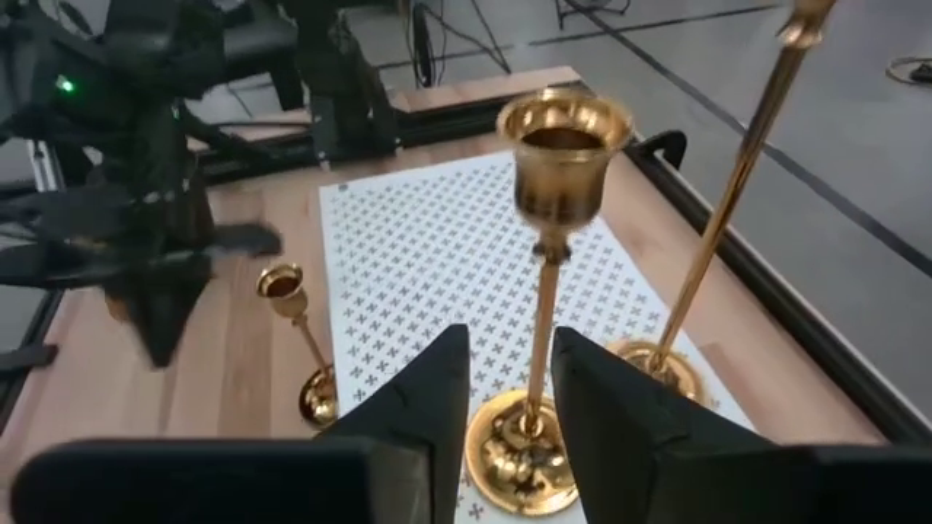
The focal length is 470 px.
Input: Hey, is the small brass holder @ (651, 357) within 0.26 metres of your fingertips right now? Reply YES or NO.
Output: YES.
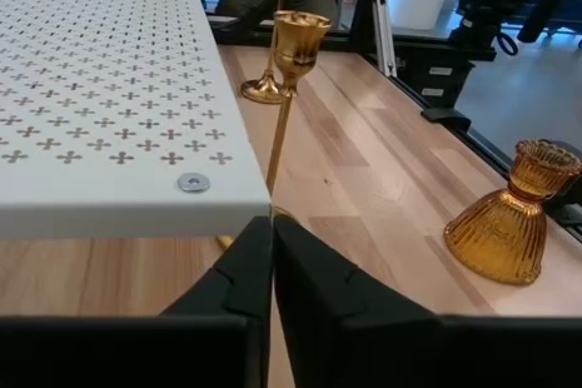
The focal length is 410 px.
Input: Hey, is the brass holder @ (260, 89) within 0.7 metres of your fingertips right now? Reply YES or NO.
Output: YES.
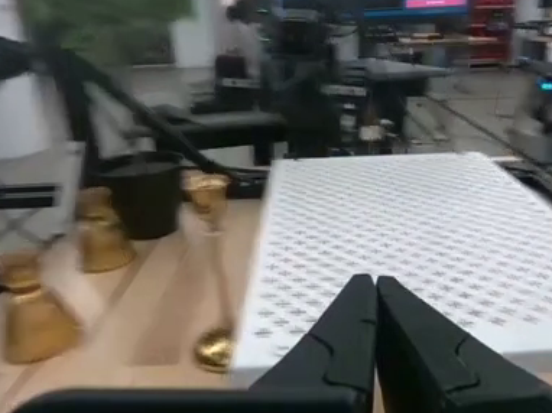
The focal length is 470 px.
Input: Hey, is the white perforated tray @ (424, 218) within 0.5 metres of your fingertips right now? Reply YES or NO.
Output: YES.
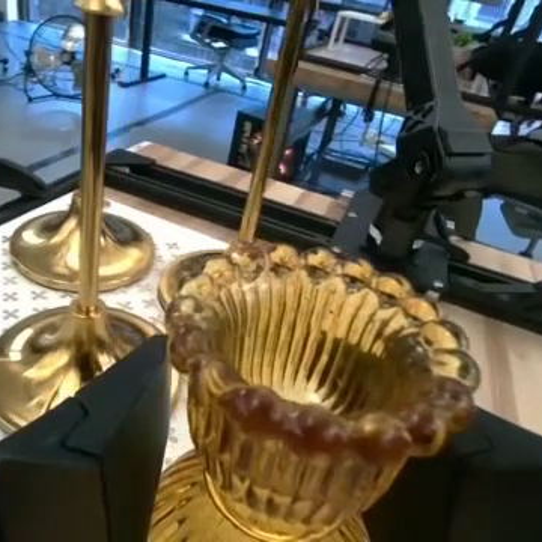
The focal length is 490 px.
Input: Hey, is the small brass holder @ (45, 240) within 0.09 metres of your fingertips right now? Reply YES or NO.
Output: NO.
